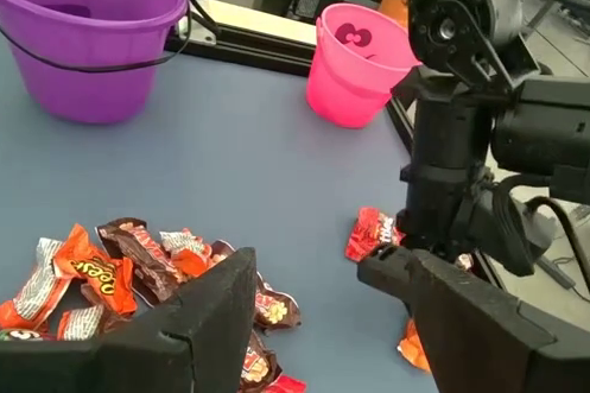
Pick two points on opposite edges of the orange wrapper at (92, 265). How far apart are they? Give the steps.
Physical size ≈ 5.7 cm
Edge pixels: (63, 245), (131, 291)
Size in pixels = √((131 - 63)² + (291 - 245)²) = 82 px
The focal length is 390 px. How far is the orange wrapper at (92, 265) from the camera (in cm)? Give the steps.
Distance = focal length × physical size / size in pixels = 390 × 5.7 / 82 = 27.1 cm
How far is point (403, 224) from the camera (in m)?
0.330
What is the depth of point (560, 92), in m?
0.233
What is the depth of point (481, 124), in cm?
27.4
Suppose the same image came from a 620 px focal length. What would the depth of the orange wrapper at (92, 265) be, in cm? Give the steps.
Distance = focal length × physical size / size in pixels = 620 × 5.7 / 82 = 43.1 cm
